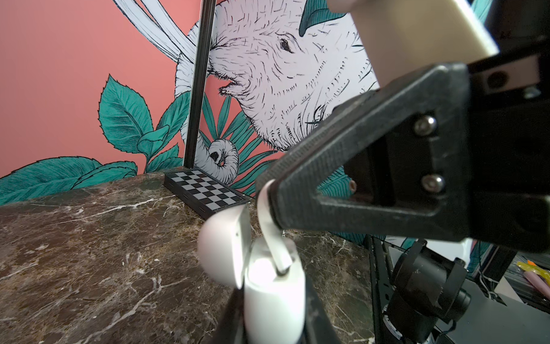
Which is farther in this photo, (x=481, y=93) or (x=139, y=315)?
(x=139, y=315)

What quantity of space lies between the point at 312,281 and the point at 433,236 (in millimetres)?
383

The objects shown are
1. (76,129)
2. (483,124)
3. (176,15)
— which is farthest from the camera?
(176,15)

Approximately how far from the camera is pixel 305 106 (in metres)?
0.660

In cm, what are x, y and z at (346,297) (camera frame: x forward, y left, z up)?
(40.6, -14.0, -22.7)

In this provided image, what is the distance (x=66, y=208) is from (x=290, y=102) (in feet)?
2.036

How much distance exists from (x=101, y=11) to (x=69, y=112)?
23.9 cm

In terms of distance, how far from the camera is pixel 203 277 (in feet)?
1.192

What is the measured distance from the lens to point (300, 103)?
0.664 metres

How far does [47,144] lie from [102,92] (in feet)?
0.553

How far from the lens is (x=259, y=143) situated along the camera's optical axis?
2.446ft

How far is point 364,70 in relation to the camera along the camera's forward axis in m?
0.578

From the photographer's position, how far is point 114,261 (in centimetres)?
34.7

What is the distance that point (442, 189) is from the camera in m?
0.079

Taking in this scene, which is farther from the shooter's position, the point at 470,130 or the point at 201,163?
the point at 201,163

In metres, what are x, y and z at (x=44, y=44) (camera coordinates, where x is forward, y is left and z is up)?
(0.409, 0.477, 0.248)

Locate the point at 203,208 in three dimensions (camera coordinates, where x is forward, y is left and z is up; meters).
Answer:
(0.512, 0.178, -0.084)

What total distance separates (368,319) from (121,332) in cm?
37.8

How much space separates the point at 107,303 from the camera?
0.285 meters

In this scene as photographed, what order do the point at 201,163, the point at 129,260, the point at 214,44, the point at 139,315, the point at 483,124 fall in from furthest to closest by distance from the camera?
the point at 201,163
the point at 214,44
the point at 129,260
the point at 139,315
the point at 483,124

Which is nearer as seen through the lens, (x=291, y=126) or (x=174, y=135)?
(x=291, y=126)

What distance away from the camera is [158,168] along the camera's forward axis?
758 millimetres

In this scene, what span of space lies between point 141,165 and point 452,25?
31.63 inches
